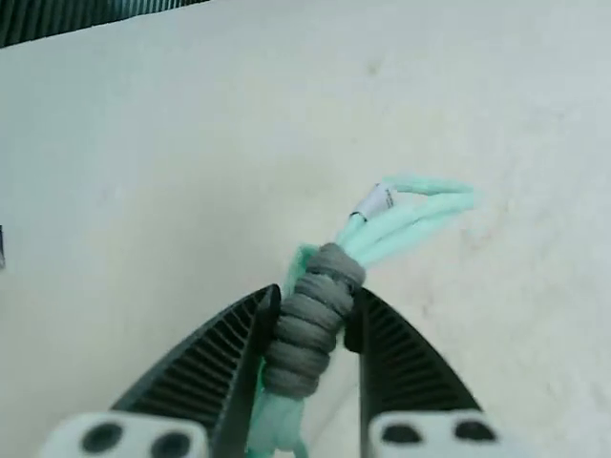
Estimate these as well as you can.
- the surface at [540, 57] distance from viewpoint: 32 centimetres
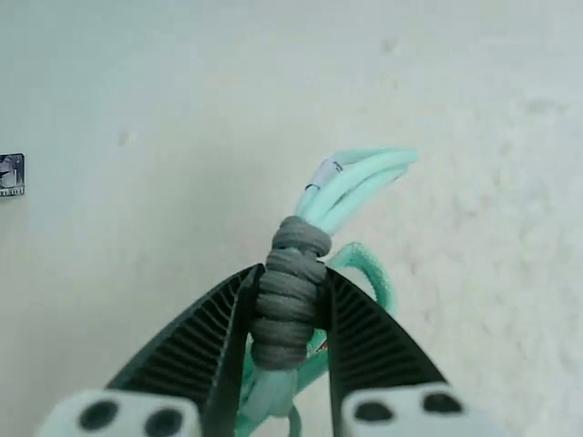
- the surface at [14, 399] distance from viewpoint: 38 centimetres
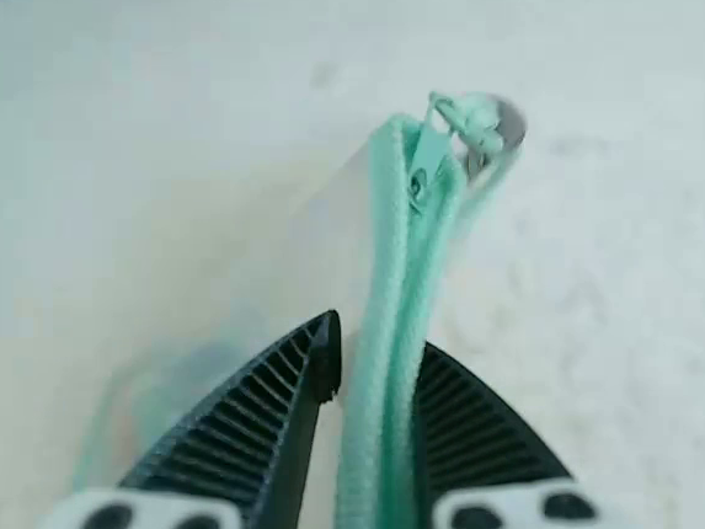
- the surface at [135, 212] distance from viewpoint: 30 centimetres
